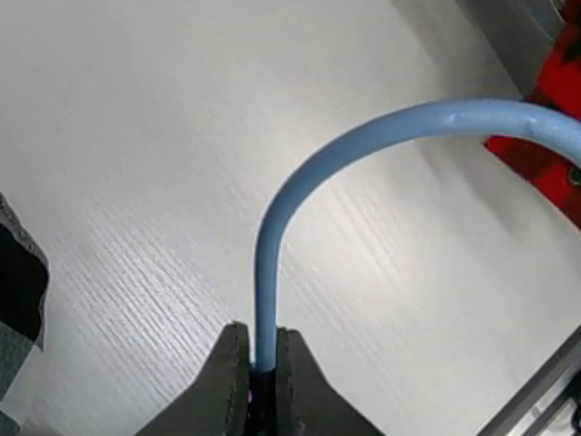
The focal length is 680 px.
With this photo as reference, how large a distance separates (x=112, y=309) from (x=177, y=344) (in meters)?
0.040

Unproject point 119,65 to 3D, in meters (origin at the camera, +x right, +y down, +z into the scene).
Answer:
(-0.092, -0.081, 0.367)

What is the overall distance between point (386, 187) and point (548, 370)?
0.574ft

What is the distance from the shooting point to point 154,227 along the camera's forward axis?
36.8 cm

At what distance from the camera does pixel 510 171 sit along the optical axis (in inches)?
18.09

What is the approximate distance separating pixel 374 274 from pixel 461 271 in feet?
0.210

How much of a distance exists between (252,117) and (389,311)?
144 millimetres

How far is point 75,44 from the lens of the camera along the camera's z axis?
359 mm

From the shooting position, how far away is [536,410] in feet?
1.495

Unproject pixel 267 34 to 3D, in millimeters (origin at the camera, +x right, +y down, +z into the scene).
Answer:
(-13, -106, 400)

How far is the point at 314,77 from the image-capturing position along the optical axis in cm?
41.0

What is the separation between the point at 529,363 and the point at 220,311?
0.220m

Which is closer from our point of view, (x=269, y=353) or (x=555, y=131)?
(x=555, y=131)

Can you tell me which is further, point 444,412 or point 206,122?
point 444,412

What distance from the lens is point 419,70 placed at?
437 millimetres

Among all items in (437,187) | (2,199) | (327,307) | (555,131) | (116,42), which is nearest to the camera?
(555,131)

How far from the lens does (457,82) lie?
17.62 inches

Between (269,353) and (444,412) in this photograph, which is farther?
(444,412)

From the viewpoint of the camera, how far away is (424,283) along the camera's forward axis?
1.409ft

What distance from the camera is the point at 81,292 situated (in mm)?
351

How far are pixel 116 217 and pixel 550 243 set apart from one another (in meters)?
0.292

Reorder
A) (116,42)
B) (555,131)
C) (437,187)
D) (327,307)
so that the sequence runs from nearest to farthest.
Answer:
(555,131) < (116,42) < (327,307) < (437,187)

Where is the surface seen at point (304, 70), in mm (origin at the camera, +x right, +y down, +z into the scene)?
(8, -87, 407)
